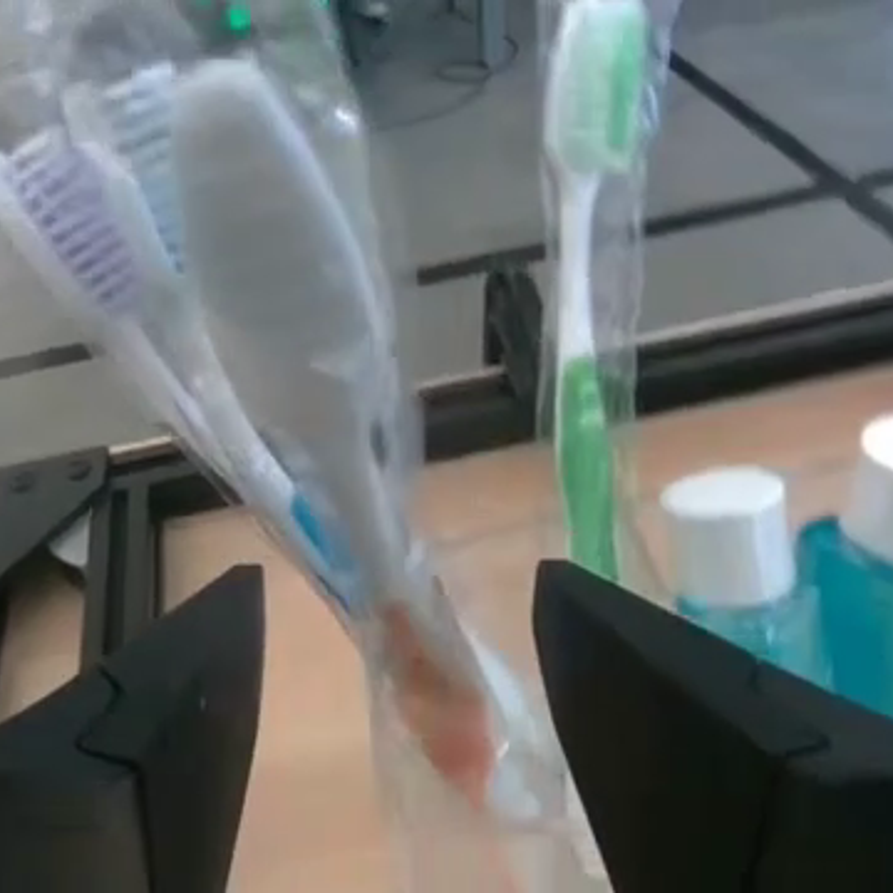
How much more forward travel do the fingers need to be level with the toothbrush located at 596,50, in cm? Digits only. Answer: 5.9
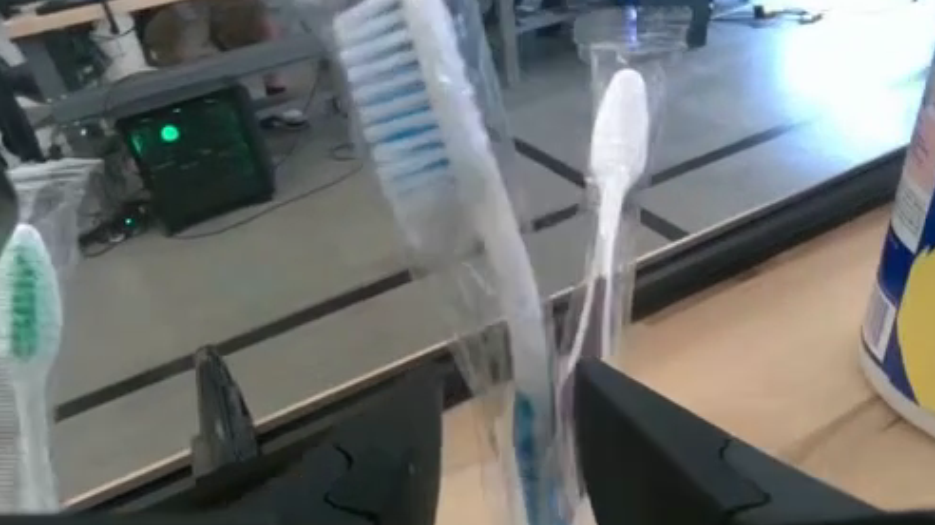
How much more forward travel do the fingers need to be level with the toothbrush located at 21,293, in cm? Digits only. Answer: 2.0
